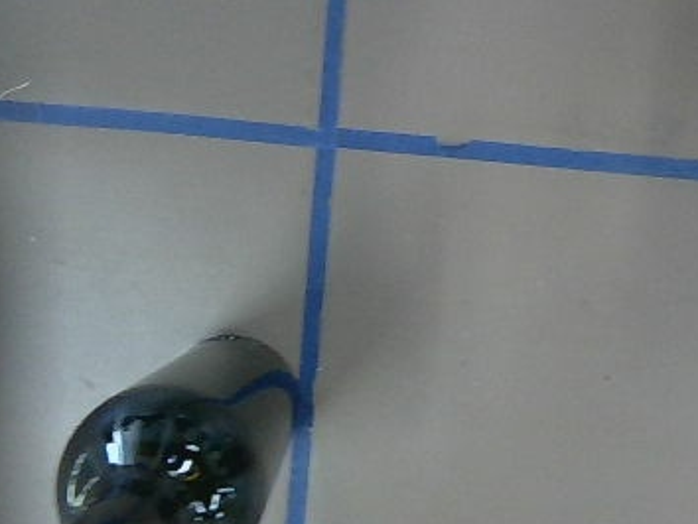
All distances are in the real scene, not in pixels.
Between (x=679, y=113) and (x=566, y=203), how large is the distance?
2.80 inches

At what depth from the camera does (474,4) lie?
0.45 metres

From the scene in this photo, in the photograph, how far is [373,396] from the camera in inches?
18.44

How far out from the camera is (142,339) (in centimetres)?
47.1

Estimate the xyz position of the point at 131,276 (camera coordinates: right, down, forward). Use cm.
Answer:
(-10.9, 0.8, 46.9)

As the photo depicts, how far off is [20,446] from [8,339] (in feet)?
0.18

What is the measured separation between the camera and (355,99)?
0.46 meters

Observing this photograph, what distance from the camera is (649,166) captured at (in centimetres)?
45.4

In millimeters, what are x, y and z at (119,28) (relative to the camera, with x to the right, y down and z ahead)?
(-112, -114, 460)

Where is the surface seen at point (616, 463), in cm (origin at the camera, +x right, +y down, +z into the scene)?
(13.8, 10.5, 46.6)

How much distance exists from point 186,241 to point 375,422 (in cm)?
13.3

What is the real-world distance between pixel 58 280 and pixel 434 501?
0.22 meters

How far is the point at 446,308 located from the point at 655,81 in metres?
0.15

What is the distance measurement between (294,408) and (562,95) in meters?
0.21

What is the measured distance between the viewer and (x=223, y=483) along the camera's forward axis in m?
0.30

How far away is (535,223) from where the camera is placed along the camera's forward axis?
0.46 m

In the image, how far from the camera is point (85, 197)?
0.47 meters

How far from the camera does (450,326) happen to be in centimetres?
46.4
